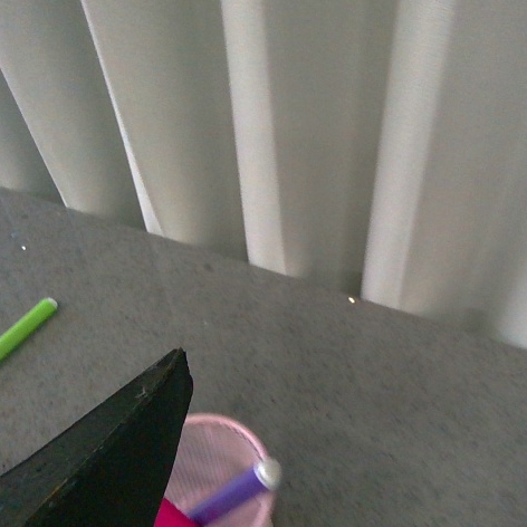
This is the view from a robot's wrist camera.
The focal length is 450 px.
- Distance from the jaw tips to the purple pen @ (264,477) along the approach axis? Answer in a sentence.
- Ignoring sideways offset, the purple pen @ (264,477) is ahead of the fingertips along the gripper's pointing direction by 7cm.
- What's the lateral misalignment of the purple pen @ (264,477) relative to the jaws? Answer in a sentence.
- Lining my fingers up with the purple pen @ (264,477) takes a sideways move of 4cm to the left.
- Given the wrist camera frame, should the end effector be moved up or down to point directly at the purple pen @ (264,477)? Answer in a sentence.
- Pointing the TCP at the purple pen @ (264,477) means moving it in the image down.
